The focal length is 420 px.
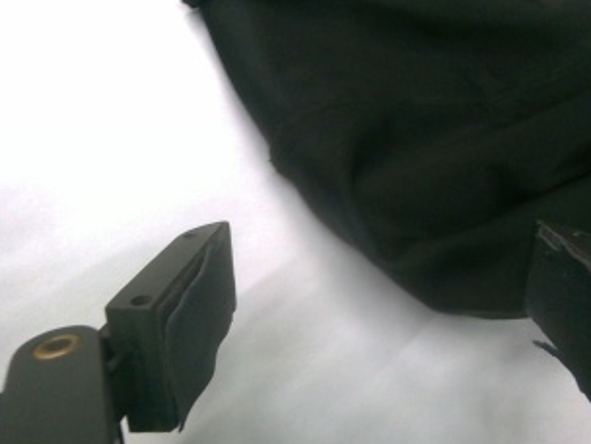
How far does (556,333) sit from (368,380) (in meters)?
0.053

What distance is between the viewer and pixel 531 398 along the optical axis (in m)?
0.112

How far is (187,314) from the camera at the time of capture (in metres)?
0.074

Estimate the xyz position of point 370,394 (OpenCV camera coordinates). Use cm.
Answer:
(2.1, 4.7, 11.4)

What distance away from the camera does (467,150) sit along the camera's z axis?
0.147 meters

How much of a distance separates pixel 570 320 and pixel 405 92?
4.42 inches

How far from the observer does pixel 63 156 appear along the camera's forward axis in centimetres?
14.8

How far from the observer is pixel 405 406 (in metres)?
0.113

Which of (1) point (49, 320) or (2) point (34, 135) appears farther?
(2) point (34, 135)

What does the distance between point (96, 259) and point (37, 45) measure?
9.6cm

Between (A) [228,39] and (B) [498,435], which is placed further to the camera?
(A) [228,39]

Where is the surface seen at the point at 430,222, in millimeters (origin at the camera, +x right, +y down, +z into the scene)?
(42, 0, 127)

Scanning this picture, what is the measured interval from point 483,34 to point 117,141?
0.153m

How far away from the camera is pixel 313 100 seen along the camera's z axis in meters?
0.152

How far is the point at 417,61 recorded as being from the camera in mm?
170

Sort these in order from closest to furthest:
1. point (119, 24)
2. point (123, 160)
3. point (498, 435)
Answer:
1. point (498, 435)
2. point (123, 160)
3. point (119, 24)

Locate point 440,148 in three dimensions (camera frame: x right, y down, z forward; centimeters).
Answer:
(5.3, -2.7, 15.0)

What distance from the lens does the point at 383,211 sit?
0.414 feet

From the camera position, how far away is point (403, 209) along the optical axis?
12.8 centimetres

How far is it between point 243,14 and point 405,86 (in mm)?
69

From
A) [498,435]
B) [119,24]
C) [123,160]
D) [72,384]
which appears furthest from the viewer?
[119,24]

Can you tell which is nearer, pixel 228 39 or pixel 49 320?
pixel 49 320

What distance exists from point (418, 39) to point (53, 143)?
14.4cm
